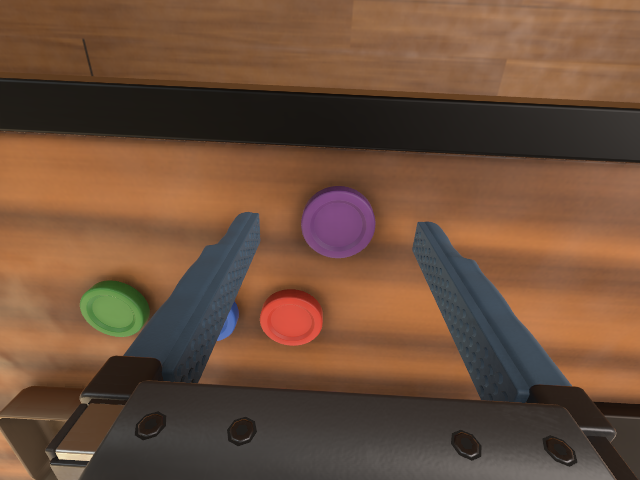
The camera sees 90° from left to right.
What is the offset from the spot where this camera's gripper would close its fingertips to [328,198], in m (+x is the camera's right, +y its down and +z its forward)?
(-0.004, -0.017, -0.002)

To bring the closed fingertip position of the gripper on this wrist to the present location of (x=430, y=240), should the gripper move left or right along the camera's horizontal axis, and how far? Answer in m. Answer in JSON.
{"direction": "right", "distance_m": 0.041}

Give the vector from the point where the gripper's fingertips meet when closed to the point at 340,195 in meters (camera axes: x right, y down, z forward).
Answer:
(0.002, -0.019, -0.003)

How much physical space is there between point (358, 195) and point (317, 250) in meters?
0.039

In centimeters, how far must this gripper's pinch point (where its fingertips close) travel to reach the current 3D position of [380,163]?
4.2

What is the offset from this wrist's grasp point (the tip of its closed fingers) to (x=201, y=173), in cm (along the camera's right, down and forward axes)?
(-7.3, -3.2, 0.6)

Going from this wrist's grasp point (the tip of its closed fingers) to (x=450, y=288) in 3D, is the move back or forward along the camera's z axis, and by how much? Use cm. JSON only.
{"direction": "back", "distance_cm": 5.1}

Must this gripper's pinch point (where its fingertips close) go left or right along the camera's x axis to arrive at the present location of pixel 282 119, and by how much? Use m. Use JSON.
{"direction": "left", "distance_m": 0.027}

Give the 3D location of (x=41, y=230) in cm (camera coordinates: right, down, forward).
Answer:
(-16.7, -0.6, 19.2)

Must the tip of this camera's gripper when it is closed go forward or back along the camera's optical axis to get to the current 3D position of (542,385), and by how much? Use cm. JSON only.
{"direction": "back", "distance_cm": 9.4}

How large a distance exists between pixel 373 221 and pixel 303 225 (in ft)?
0.123

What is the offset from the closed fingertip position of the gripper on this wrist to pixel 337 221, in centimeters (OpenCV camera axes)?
(0.1, -0.6, 0.6)

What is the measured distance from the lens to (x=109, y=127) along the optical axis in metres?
0.159

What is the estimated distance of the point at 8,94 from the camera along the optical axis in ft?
0.504

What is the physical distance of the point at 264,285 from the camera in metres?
0.206

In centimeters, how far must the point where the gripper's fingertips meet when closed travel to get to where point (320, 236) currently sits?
1.4

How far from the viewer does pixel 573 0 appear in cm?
83.6

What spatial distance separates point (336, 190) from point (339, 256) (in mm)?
39

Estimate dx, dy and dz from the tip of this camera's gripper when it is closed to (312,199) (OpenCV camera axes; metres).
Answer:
(-0.013, -0.017, 0.001)

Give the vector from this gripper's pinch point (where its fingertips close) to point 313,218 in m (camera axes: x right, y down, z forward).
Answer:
(-0.012, -0.007, 0.005)
